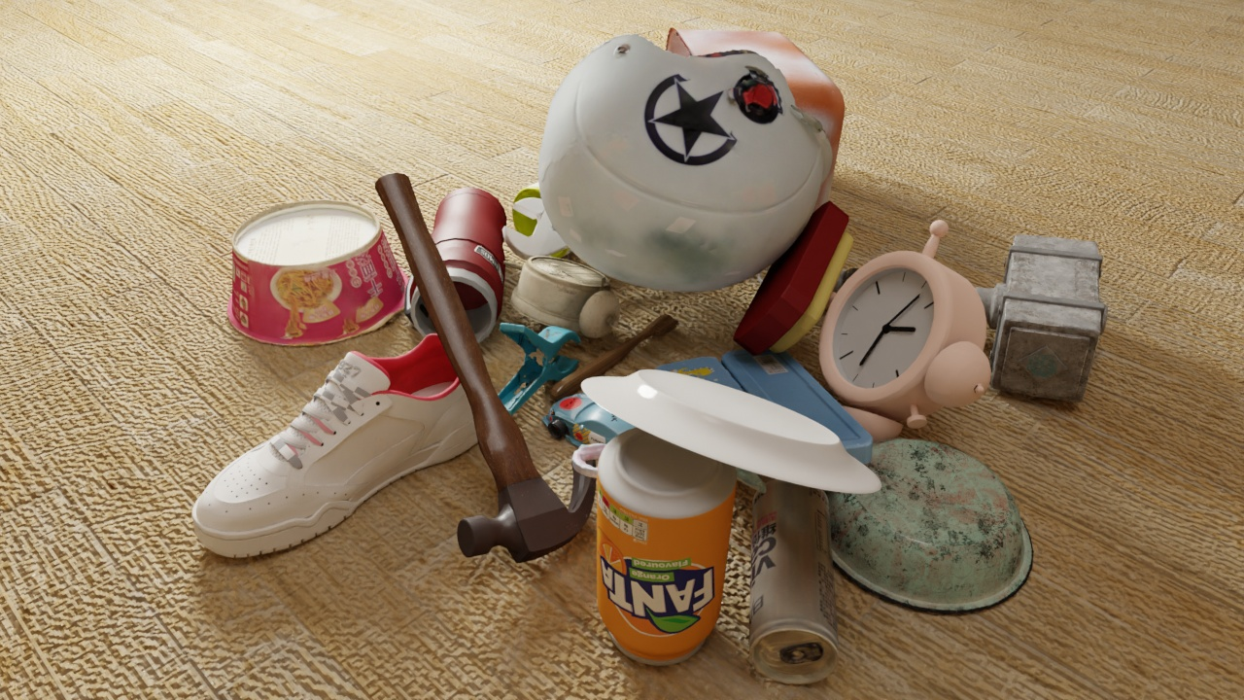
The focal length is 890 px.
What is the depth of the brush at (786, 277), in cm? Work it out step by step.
Opposite edges: (833, 202), (752, 354)
Actual size across the line of sight ≈ 15.4 cm
Size in pixels = sqrt((833 - 752)^2 + (354 - 202)^2) = 172 px
Distance = focal length * actual size / size in pixels = 890 * 15.4 / 172 = 79.7 cm
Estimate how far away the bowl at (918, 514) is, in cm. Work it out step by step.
Opposite edges: (829, 539), (1031, 539)
Actual size across the line of sight ≈ 14.5 cm
Size in pixels = 1031 - 829 = 202 px
Distance = focal length * actual size / size in pixels = 890 * 14.5 / 202 = 63.9 cm
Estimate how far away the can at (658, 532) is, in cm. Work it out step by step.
Opposite edges: (656, 436), (656, 664)
Actual size across the line of sight ≈ 13.7 cm
Size in pixels = 664 - 436 = 228 px
Distance = focal length * actual size / size in pixels = 890 * 13.7 / 228 = 53.5 cm
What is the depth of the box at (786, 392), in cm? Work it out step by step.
Opposite edges: (664, 364), (871, 460)
Actual size across the line of sight ≈ 18.1 cm
Size in pixels = sqrt((871 - 664)^2 + (460 - 364)^2) = 228 px
Distance = focal length * actual size / size in pixels = 890 * 18.1 / 228 = 70.7 cm
